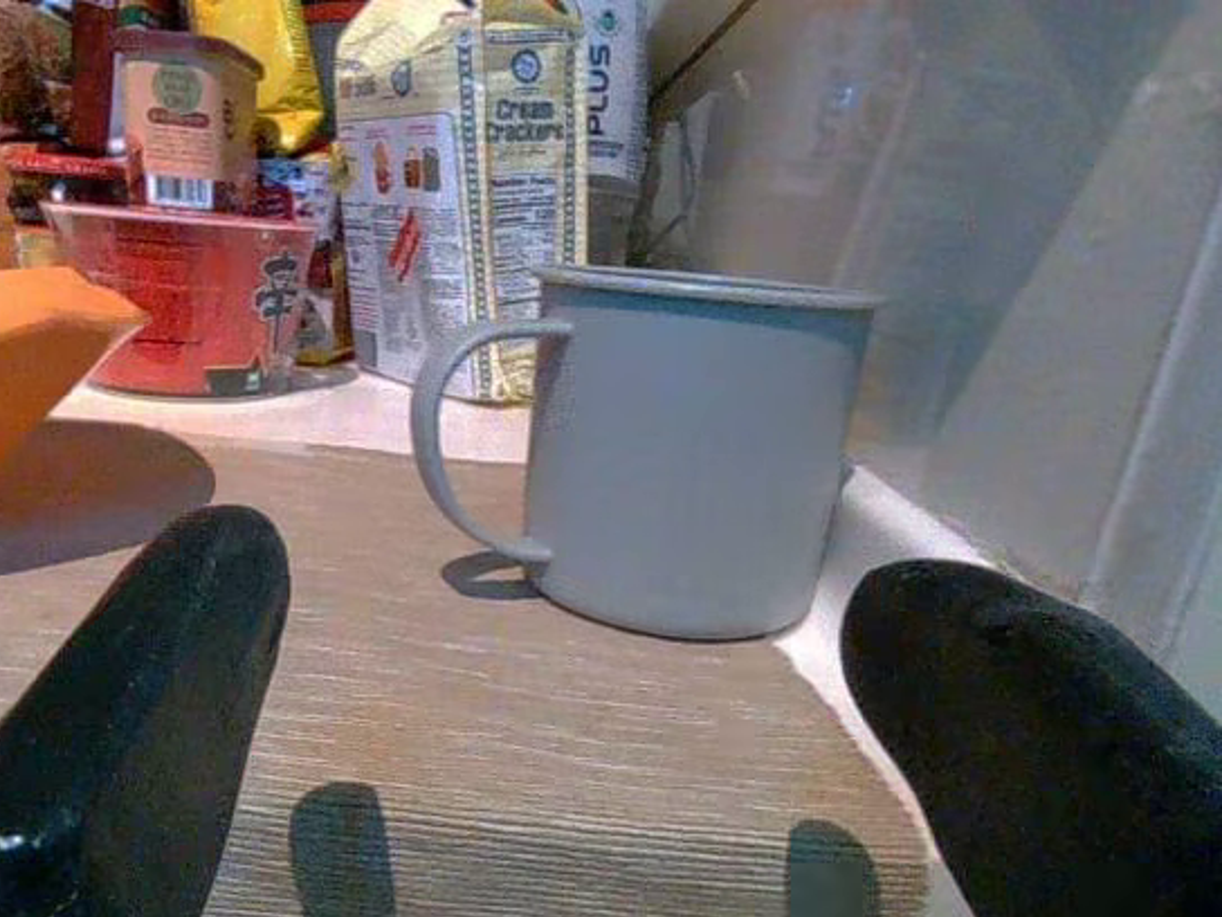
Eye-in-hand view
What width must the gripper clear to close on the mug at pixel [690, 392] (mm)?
102 mm or so.

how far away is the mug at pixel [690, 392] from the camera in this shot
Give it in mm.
The camera is 191 mm from the mug at pixel [690, 392].

